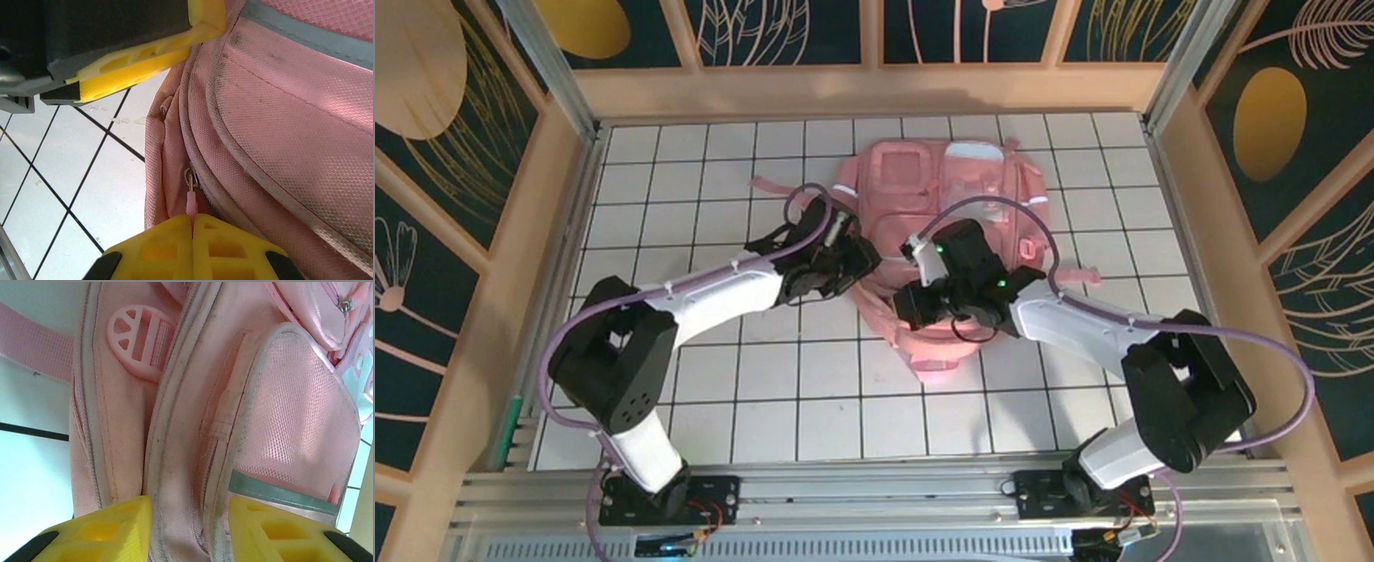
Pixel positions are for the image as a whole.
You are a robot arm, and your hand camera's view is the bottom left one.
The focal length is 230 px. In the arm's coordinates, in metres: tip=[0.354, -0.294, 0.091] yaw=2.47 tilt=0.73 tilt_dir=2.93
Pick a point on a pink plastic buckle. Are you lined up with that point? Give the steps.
Pink plastic buckle: pixel (139, 340)
Spot straight below the gripper: (176, 499)
Error right in the image ≈ -0.006 m
Error up in the image ≈ 0.068 m
Image right, in the arm's axes = (cos(yaw), sin(yaw)) = (cos(2.47), sin(2.47)) = (-0.783, 0.622)
Image up, in the arm's axes = (-sin(yaw), cos(yaw)) = (-0.622, -0.783)
Move = error right × image right + error up × image up = -0.006 × (-0.783, 0.622) + 0.068 × (-0.622, -0.783) = (-0.038, -0.057) m
Goal = tip + move = (0.354, -0.294) + (-0.038, -0.057) = (0.316, -0.351) m
Distance to move = √((-0.038)² + (-0.057)²) = 0.069 m
Lined up (within 0.02 m)? 0.069 ≥ 0.02, so no
